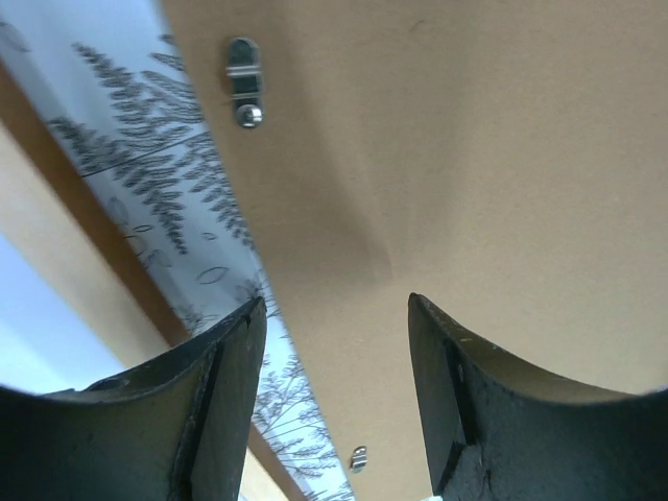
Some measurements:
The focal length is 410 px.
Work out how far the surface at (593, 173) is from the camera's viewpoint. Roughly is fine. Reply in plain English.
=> The distance from the camera to the surface at (593, 173) is 0.17 m.
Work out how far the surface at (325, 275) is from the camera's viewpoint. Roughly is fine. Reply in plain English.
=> The distance from the camera to the surface at (325, 275) is 0.15 m.
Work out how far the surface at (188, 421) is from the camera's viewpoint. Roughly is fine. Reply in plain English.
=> The distance from the camera to the surface at (188, 421) is 0.07 m.
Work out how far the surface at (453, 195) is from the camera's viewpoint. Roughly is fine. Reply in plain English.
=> The distance from the camera to the surface at (453, 195) is 0.15 m.
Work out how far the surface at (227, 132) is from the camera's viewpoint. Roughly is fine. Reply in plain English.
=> The distance from the camera to the surface at (227, 132) is 0.11 m.
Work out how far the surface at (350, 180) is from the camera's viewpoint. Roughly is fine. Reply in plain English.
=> The distance from the camera to the surface at (350, 180) is 0.14 m.
